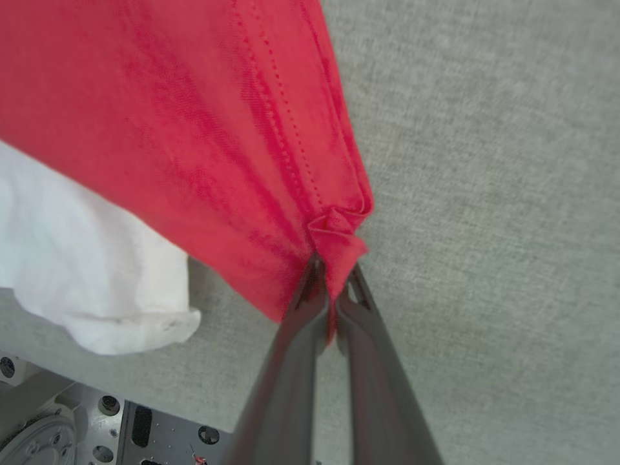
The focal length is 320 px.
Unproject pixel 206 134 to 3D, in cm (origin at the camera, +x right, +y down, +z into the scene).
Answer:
(-3.4, -3.2, 10.6)

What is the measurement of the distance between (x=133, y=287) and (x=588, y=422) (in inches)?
6.69

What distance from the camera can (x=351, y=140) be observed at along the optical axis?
96 millimetres

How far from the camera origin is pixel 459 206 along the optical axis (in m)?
0.096

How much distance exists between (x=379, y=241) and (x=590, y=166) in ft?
0.217

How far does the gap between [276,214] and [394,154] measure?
0.043m

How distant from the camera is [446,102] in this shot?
9.0 centimetres

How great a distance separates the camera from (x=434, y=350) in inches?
4.25

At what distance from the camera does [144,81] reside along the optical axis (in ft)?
0.327

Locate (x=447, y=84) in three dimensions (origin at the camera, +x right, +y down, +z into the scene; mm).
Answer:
(40, -43, 89)

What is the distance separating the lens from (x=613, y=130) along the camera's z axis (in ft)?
0.284

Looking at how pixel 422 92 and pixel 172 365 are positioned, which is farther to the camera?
pixel 172 365

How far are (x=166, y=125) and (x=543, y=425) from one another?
0.558 ft

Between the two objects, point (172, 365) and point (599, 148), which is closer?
point (599, 148)

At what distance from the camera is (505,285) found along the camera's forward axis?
0.099m

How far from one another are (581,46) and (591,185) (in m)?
0.040

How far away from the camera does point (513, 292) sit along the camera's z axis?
3.91 inches

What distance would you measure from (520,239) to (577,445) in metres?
0.087

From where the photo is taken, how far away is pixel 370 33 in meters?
0.089

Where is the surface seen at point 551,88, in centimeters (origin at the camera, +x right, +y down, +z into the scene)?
(6.9, -4.1, 8.6)
